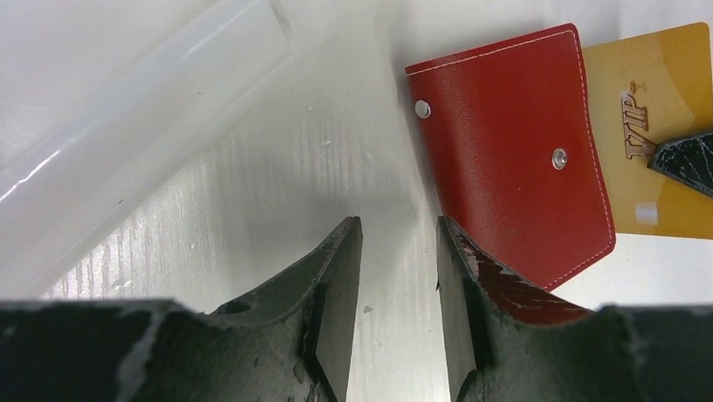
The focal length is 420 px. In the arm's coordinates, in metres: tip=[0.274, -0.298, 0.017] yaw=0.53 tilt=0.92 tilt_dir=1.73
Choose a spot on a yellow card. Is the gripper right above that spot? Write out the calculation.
Yellow card: pixel (649, 71)
Going straight down, the gripper lands at: (389, 222)
Offset right in the picture ≈ 0.097 m
Offset up in the picture ≈ 0.058 m
Picture right, in the arm's axes = (cos(yaw), sin(yaw)) = (cos(0.53), sin(0.53)) = (0.863, 0.506)
Picture up, in the arm's axes = (-sin(yaw), cos(yaw)) = (-0.506, 0.863)
Move = offset right * picture right + offset up * picture up = 0.097 * (0.863, 0.506) + 0.058 * (-0.506, 0.863) = (0.054, 0.099) m
Target = tip + move = (0.274, -0.298) + (0.054, 0.099) = (0.328, -0.199) m
Distance to move = sqrt(0.054^2 + 0.099^2) = 0.113 m
Lined up (within 0.02 m)? 0.113 >= 0.02, so no
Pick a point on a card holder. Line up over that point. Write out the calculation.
Card holder: pixel (496, 93)
Going straight down, the gripper lands at: (389, 222)
Offset right in the picture ≈ 0.038 m
Offset up in the picture ≈ 0.049 m
Picture right, in the arm's axes = (cos(yaw), sin(yaw)) = (cos(0.53), sin(0.53)) = (0.863, 0.506)
Picture up, in the arm's axes = (-sin(yaw), cos(yaw)) = (-0.506, 0.863)
Move = offset right * picture right + offset up * picture up = 0.038 * (0.863, 0.506) + 0.049 * (-0.506, 0.863) = (0.008, 0.062) m
Target = tip + move = (0.274, -0.298) + (0.008, 0.062) = (0.282, -0.236) m
Distance to move = sqrt(0.008^2 + 0.062^2) = 0.063 m
Lined up already (within 0.02 m)? 0.063 >= 0.02, so no
